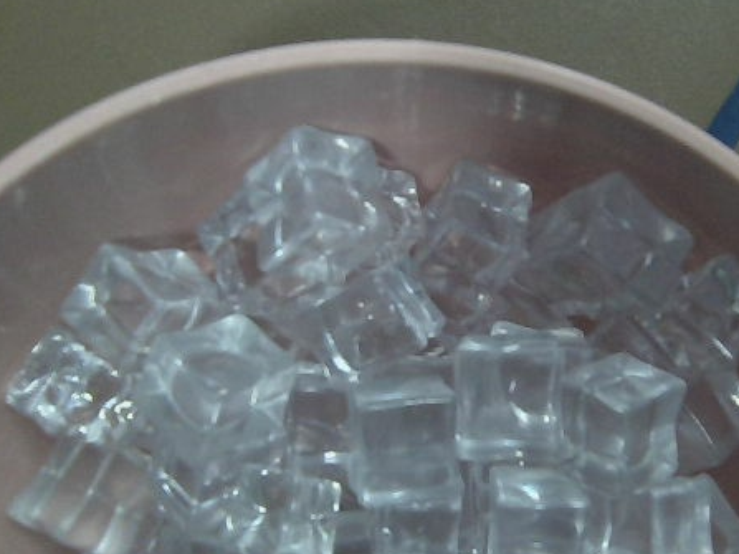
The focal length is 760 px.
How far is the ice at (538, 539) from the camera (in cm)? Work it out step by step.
Real span ≈ 2.1 cm
Opposite edges: (487, 537), (583, 542)
Span in pixels = sqrt((583 - 487)^2 + (542 - 537)^2) = 96 px
Depth = focal length * real span / span in pixels = 760 * 2.1 / 96 = 16.6 cm
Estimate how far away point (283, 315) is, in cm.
16.7
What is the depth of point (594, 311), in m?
0.170
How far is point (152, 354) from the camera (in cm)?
16.2
